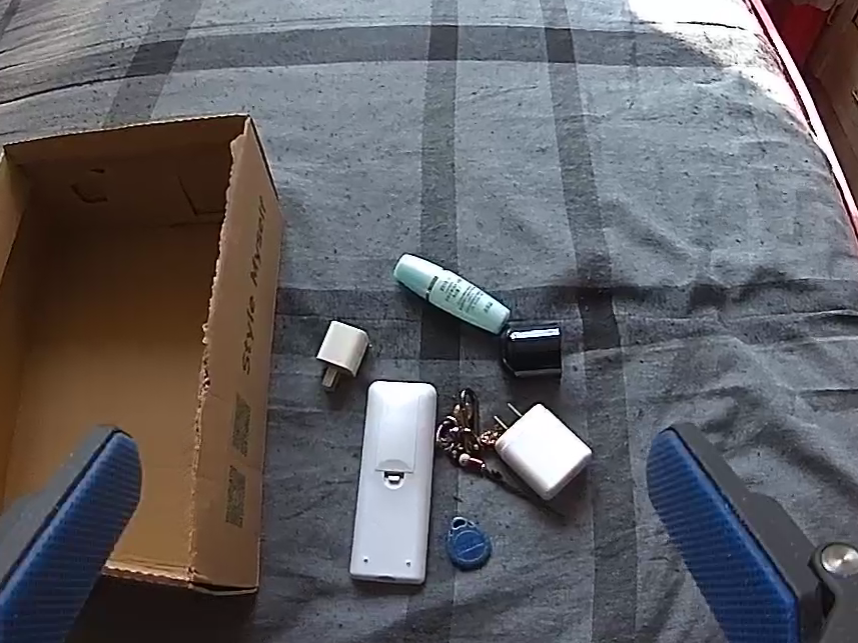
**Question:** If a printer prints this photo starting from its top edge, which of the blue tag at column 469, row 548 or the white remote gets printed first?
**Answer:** The white remote

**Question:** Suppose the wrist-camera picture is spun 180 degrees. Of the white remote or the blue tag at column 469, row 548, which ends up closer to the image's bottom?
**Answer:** The white remote

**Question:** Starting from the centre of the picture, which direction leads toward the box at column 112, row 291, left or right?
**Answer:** Left

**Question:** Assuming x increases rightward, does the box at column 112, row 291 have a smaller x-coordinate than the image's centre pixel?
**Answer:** Yes

